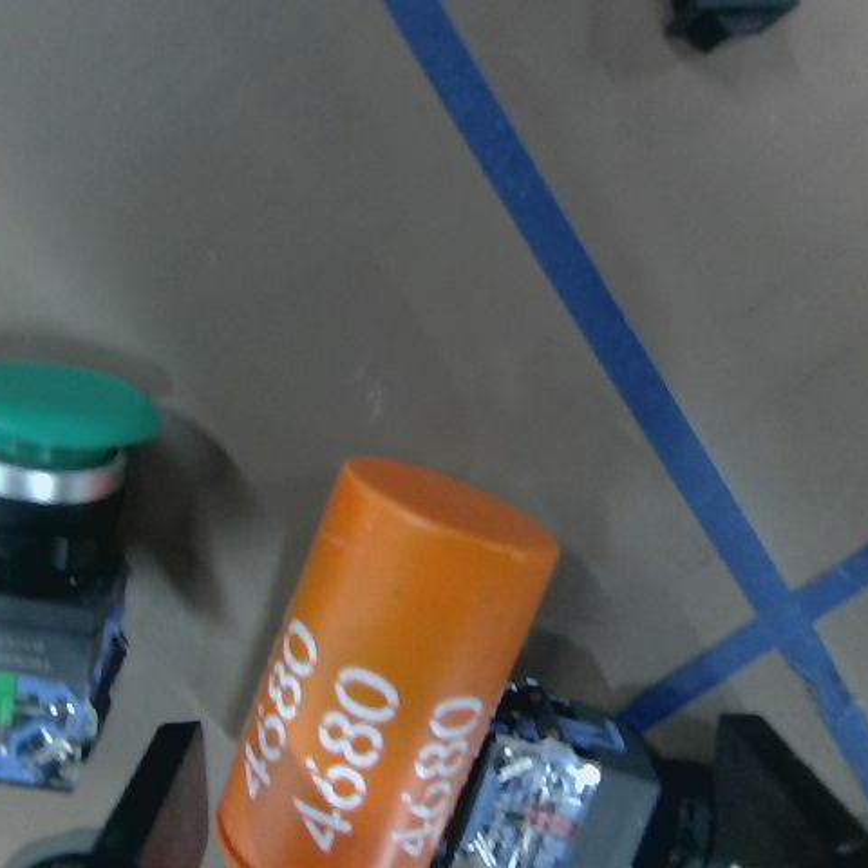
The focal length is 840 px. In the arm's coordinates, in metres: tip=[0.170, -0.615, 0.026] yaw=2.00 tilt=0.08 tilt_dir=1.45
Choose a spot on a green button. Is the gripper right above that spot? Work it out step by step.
Green button: at (55, 416)
Spot straight below the gripper: (453, 738)
Error right in the image ≈ -0.071 m
Error up in the image ≈ 0.063 m
Image right, in the arm's axes = (cos(yaw), sin(yaw)) = (cos(2.00), sin(2.00)) = (-0.416, 0.909)
Image up, in the arm's axes = (-sin(yaw), cos(yaw)) = (-0.909, -0.416)
Move = error right * image right + error up * image up = -0.071 * (-0.416, 0.909) + 0.063 * (-0.909, -0.416) = (-0.028, -0.091) m
New position = tip + move = (0.170, -0.615) + (-0.028, -0.091) = (0.142, -0.706) m
Length of the move = sqrt((-0.028)^2 + (-0.091)^2) = 0.095 m
Lined up (within 0.02 m)? 0.095 >= 0.02, so no
